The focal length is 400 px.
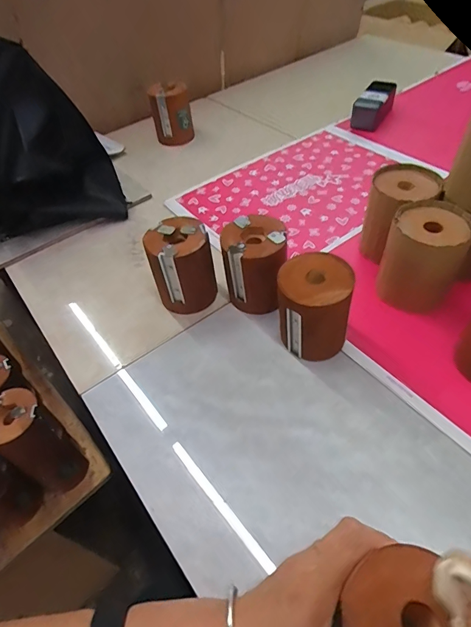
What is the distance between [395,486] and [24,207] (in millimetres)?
618

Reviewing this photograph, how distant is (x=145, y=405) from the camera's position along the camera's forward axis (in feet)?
1.44

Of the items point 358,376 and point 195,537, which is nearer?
point 195,537

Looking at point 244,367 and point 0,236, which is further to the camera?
point 0,236

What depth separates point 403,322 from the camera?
18.87 inches

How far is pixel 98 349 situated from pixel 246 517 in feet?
0.88

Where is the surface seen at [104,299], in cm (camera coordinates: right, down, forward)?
(-18.7, -2.0, 56.8)

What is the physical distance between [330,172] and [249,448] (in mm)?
549

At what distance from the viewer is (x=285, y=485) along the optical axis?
372 mm

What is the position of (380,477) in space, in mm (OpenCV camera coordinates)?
(135, 154, 373)

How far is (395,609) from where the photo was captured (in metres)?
0.23

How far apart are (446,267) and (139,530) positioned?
97.6cm

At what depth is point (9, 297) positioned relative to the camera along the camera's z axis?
1.42 metres

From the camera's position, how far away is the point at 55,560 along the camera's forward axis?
27.44 inches

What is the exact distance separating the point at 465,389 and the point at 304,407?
0.572ft

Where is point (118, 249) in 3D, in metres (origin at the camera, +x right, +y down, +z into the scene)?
(-0.187, -0.103, 0.638)

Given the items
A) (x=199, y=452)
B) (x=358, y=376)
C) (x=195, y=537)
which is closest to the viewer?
(x=195, y=537)

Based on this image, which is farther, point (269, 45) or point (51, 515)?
point (269, 45)

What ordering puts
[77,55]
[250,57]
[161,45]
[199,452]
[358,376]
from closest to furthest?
[199,452]
[358,376]
[77,55]
[161,45]
[250,57]

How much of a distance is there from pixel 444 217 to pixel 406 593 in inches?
15.11

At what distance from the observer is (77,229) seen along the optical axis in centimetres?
67.1

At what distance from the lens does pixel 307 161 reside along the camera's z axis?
2.524 ft

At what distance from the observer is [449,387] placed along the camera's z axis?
1.420ft
